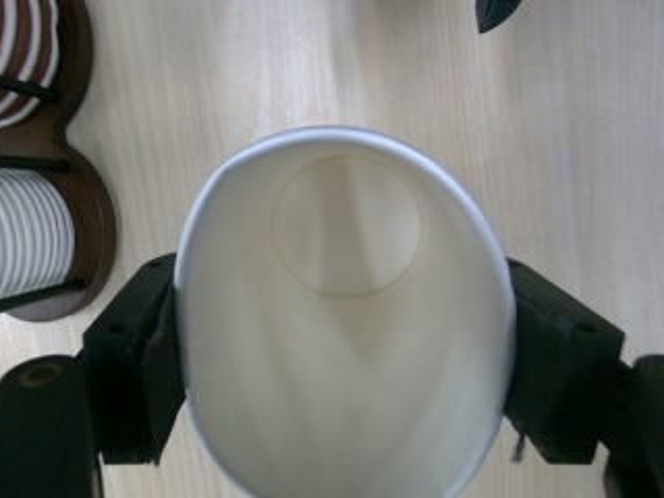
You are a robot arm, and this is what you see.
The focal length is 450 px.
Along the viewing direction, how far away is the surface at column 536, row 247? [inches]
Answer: In this image, the depth of the surface at column 536, row 247 is roughly 7.8 inches.
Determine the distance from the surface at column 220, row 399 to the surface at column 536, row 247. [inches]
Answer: The real-world distance between the surface at column 220, row 399 and the surface at column 536, row 247 is approximately 6.2 inches.
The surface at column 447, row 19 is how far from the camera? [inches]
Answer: The surface at column 447, row 19 sits 7.8 inches from the camera.
